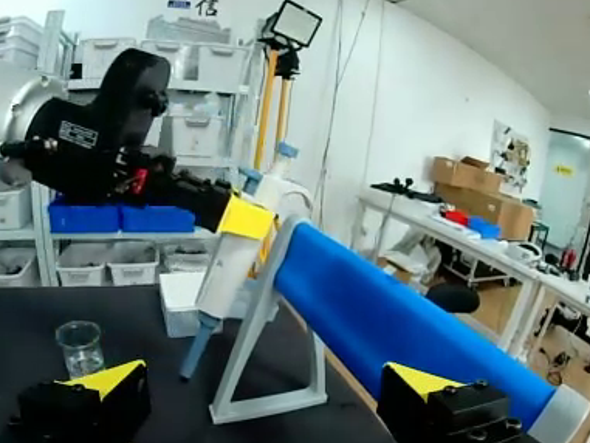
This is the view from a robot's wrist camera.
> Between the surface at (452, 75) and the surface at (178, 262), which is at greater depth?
The surface at (452, 75)
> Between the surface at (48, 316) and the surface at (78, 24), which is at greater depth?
The surface at (78, 24)
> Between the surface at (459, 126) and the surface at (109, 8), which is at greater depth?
The surface at (459, 126)
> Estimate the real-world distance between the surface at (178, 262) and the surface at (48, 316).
1.50 m
